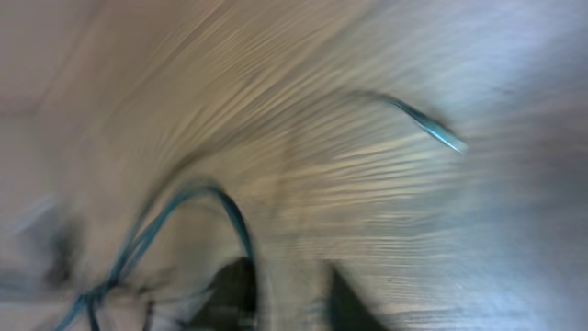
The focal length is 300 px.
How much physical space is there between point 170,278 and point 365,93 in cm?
53.4

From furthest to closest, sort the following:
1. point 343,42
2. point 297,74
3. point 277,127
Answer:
1. point 277,127
2. point 297,74
3. point 343,42

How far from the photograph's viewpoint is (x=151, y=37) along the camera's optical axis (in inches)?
17.86

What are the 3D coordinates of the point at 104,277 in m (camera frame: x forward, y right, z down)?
(0.841, -0.533, 0.322)

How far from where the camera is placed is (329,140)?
0.310 meters

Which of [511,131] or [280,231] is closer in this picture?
[511,131]

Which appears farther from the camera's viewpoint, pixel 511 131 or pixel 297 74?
pixel 297 74

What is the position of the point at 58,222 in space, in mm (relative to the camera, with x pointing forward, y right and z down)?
(855, -675, 168)

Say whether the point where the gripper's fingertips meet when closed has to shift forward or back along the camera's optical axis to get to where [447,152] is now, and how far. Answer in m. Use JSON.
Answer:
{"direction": "forward", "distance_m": 0.151}

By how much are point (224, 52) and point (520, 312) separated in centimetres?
39.5

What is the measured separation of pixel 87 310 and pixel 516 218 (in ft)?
3.492

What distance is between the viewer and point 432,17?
23.1cm

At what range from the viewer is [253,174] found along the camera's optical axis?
1.270 feet

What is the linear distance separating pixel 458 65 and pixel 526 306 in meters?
0.199

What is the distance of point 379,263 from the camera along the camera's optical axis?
307mm

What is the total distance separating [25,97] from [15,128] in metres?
0.102

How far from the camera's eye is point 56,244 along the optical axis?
2.760 feet

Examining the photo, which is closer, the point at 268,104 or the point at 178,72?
the point at 268,104

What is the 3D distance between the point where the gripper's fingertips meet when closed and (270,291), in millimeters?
356

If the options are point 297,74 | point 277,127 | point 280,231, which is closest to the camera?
point 297,74

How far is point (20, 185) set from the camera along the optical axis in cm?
81.1

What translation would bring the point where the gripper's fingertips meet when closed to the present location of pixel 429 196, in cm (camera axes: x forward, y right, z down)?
(16.8, 12.2, -0.6)

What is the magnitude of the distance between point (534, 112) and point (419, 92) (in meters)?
0.079

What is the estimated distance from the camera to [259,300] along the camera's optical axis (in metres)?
0.440

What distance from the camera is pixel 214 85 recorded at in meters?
0.394

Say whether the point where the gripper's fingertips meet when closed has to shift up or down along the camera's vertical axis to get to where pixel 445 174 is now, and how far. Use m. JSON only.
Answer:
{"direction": "up", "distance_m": 0.026}

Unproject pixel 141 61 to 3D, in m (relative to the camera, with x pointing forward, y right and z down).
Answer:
(0.484, -0.246, -0.168)
